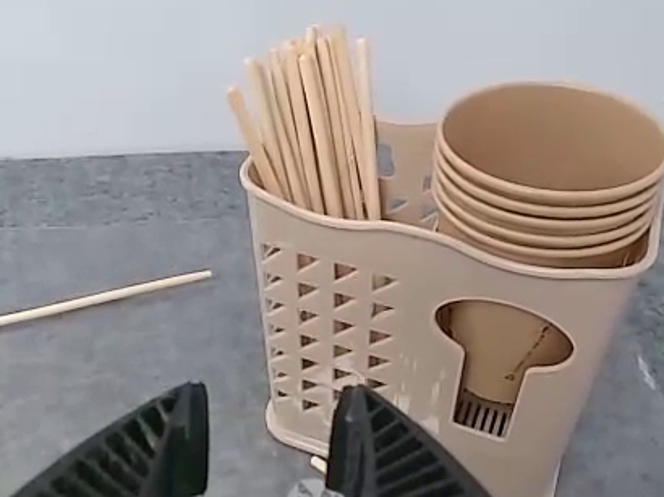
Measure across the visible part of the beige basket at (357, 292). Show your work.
Physical span: about 13.4 cm
Opposite edges: (255, 246), (596, 370)
Apparent span = sqrt((596 - 255)^2 + (370 - 246)^2) = 363 px
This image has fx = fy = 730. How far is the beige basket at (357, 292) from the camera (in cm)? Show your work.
Depth = focal length * physical span / apparent span = 730 * 13.4 / 363 = 26.9 cm
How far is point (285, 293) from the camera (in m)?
0.299
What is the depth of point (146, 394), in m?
0.398
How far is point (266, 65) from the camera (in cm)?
28.5
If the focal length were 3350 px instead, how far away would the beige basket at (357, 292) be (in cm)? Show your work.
Depth = focal length * physical span / apparent span = 3350 * 13.4 / 363 = 123.7 cm
